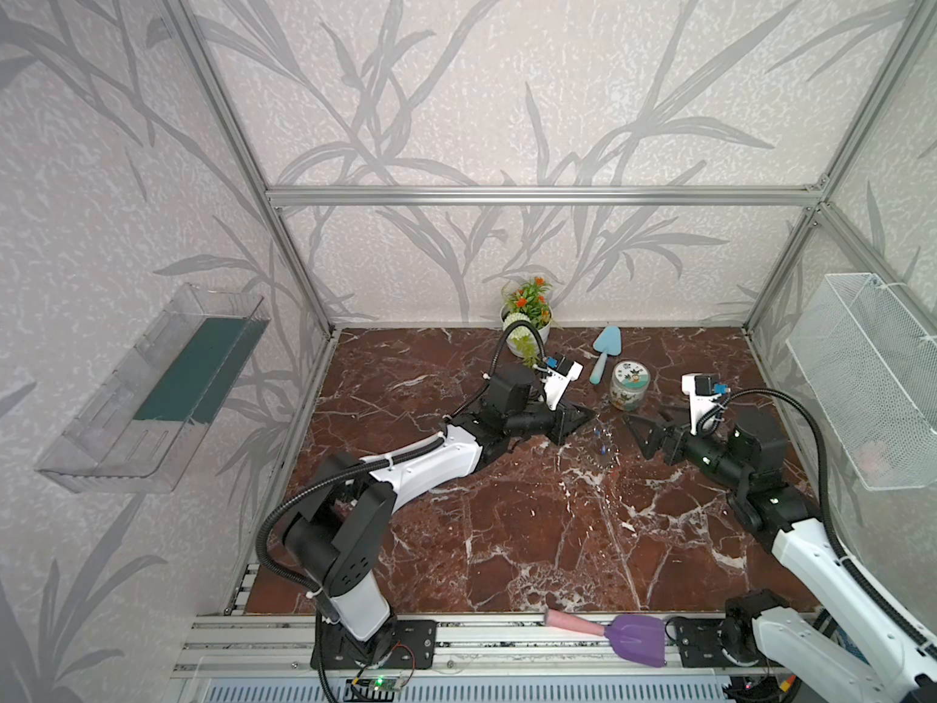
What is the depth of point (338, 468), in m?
0.48
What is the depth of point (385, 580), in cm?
82.2
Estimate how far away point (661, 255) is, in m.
1.12
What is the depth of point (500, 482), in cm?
94.7
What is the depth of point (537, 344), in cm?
75.4
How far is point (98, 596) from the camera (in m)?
0.60
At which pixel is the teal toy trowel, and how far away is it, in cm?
(609, 341), 119.4 cm
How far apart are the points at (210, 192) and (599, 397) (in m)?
0.90
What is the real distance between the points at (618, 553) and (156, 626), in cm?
77.4
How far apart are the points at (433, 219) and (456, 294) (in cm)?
22.7
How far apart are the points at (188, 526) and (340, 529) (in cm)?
50.6
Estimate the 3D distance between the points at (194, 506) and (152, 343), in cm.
29.6
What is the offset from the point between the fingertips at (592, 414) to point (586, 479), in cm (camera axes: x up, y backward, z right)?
-15.2, -12.6, 0.7
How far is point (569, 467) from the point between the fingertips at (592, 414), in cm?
20.0
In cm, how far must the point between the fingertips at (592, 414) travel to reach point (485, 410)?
22.5
